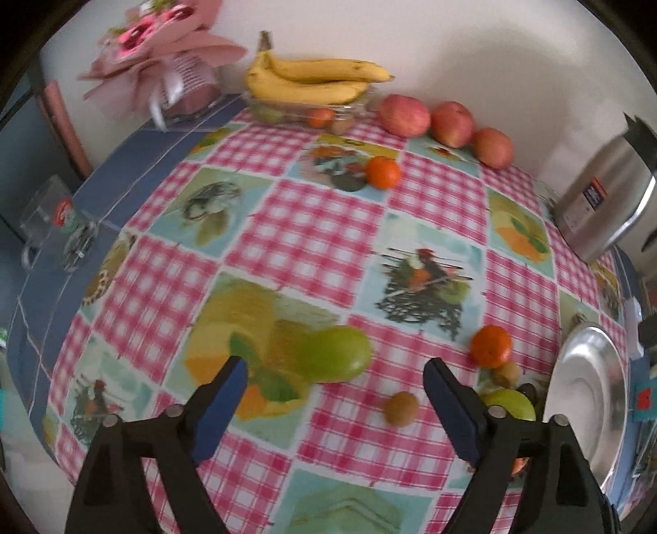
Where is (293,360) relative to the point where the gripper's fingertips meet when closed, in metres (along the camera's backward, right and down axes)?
(-0.052, -0.029, 0.018)

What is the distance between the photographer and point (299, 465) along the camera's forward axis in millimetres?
147

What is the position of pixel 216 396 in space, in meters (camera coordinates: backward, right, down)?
(-0.077, -0.041, 0.038)

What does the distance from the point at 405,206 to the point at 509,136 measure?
0.292 metres

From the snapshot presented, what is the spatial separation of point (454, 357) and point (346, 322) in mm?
96

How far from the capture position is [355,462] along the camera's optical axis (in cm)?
15.0

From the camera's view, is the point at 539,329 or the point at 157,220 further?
the point at 157,220

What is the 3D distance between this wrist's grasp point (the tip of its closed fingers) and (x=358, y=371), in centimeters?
3.8

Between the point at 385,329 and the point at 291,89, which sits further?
the point at 291,89

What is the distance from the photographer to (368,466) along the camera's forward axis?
0.490ft

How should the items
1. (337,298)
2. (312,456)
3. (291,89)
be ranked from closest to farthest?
(312,456), (337,298), (291,89)

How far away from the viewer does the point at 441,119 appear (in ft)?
0.959

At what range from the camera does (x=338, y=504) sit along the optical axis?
13.4 cm

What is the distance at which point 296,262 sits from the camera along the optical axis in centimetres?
21.8

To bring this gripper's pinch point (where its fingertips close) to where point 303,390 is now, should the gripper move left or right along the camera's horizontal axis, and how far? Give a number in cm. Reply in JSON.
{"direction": "left", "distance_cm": 2.1}

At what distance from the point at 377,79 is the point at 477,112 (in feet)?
0.593

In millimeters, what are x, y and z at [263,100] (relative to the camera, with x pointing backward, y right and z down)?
(-268, -97, -262)

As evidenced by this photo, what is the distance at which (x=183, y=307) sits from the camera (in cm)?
19.3

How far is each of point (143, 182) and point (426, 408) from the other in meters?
0.434

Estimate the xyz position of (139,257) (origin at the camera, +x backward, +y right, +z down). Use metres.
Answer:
(-0.211, -0.208, -0.034)

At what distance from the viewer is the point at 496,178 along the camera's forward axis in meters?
0.299

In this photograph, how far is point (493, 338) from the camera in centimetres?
16.6

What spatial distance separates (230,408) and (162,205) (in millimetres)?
271

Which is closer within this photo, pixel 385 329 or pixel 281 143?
pixel 385 329

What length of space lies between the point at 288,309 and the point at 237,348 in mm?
52

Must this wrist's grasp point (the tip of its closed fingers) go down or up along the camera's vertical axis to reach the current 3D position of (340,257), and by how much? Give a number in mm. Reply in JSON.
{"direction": "up", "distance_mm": 62}

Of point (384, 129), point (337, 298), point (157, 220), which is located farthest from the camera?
point (384, 129)
